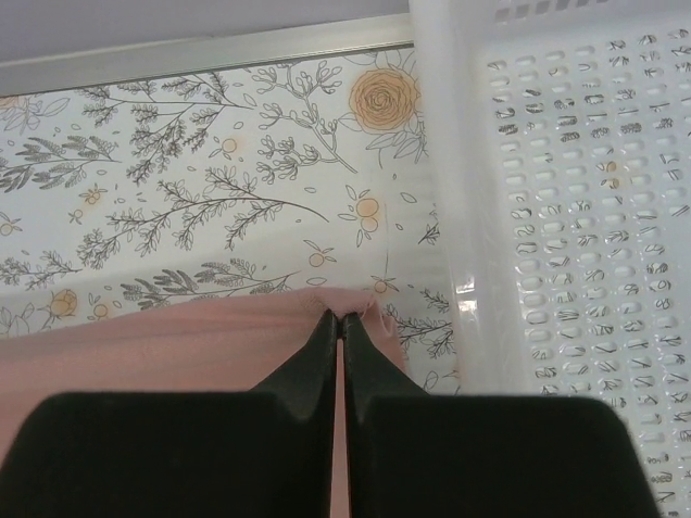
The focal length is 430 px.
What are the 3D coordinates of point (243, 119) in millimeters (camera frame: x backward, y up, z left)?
(-264, 86, 63)

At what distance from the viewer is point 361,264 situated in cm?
24.6

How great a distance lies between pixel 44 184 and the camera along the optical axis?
0.28 meters

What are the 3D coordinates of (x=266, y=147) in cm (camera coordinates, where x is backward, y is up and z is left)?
(-26.0, 6.8, 4.8)

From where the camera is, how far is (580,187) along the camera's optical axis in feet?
0.76

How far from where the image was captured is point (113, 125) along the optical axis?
274mm

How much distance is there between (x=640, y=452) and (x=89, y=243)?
337 mm

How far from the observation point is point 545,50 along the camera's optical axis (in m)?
0.24

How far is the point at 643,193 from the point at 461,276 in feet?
0.52

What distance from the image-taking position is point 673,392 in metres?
0.22

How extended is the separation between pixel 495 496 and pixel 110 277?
0.28 metres

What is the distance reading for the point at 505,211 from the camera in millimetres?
237

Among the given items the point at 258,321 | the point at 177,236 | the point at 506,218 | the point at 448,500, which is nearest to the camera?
the point at 448,500

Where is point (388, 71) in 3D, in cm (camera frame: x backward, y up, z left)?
(-25.5, 11.2, -2.6)

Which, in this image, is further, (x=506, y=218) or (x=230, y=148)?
(x=230, y=148)

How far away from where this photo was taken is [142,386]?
0.24 metres

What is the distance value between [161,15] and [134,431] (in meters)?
0.30

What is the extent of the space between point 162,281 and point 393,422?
0.838 feet

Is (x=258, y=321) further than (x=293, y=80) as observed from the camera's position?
No

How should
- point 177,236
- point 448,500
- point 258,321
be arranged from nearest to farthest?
1. point 448,500
2. point 258,321
3. point 177,236

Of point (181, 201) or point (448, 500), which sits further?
point (181, 201)

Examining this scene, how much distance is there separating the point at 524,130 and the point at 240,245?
6.93 inches

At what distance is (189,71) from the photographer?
0.27 meters
